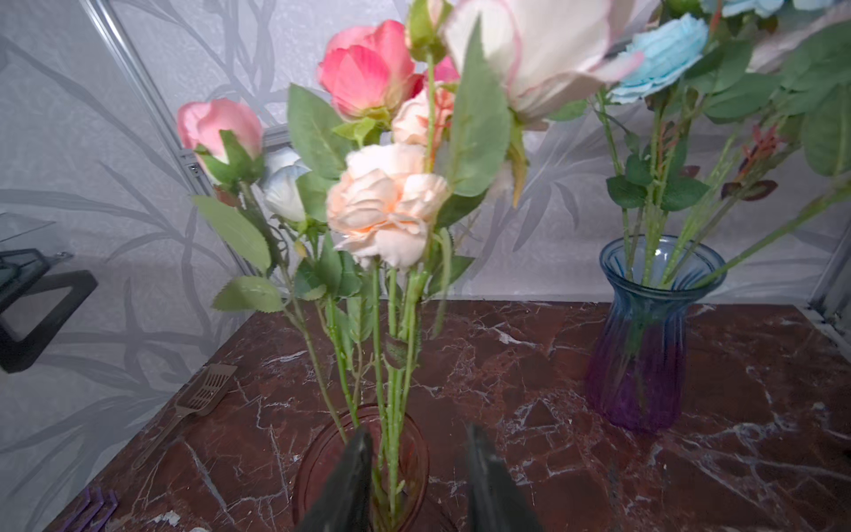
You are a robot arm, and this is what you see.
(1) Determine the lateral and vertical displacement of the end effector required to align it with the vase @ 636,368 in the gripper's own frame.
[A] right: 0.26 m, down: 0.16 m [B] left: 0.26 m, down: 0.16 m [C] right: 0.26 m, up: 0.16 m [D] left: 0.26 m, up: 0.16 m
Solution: [A] right: 0.26 m, down: 0.16 m
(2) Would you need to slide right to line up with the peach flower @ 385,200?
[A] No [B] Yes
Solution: [A] No
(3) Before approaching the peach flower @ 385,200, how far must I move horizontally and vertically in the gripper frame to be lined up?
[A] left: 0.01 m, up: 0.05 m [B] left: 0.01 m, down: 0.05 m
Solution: [A] left: 0.01 m, up: 0.05 m
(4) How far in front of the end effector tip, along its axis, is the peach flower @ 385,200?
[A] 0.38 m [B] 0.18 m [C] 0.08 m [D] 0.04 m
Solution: [C] 0.08 m
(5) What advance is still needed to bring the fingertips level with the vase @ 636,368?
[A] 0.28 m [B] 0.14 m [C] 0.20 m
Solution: [C] 0.20 m
